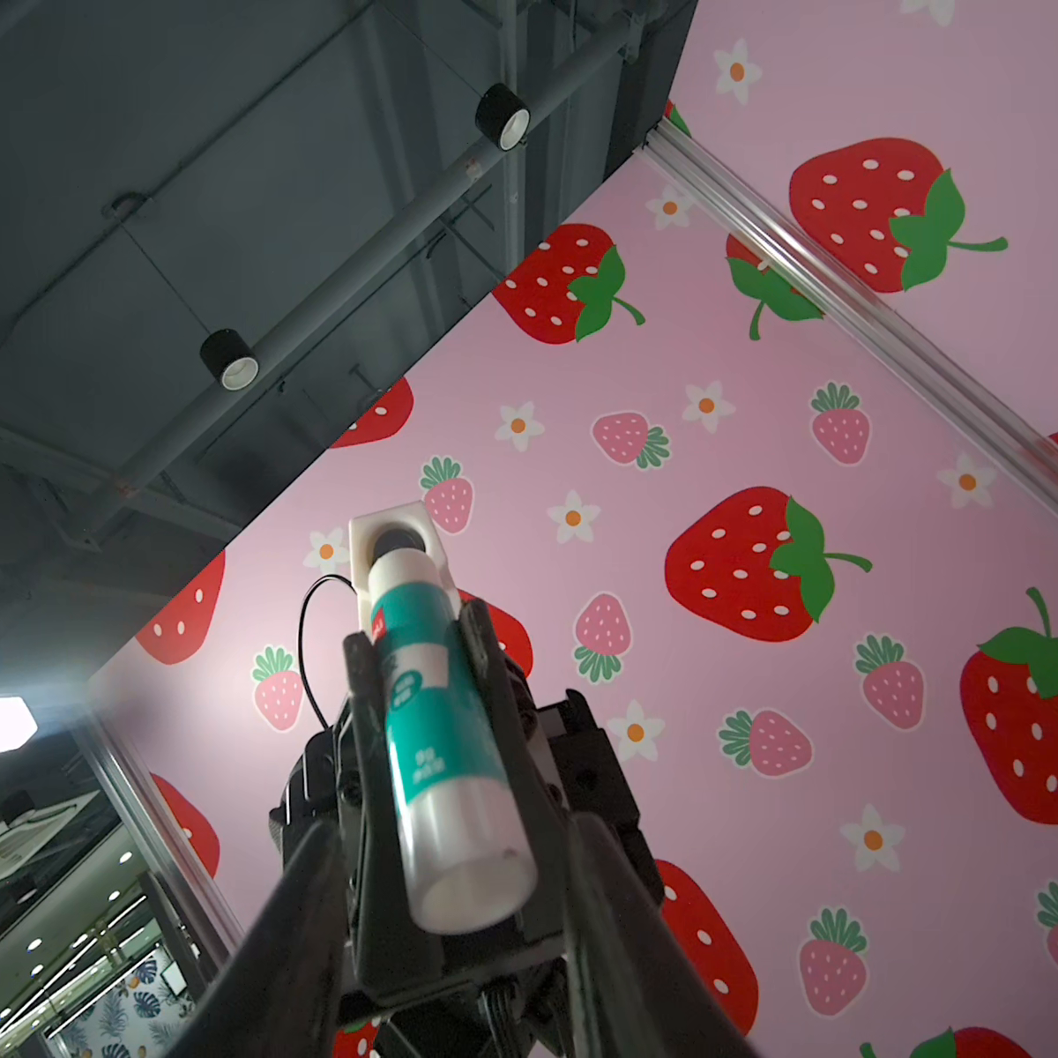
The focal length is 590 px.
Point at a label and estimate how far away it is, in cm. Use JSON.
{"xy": [440, 740], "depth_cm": 9.9}
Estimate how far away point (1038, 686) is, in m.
0.622
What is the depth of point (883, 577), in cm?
65.9
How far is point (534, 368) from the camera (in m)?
0.750
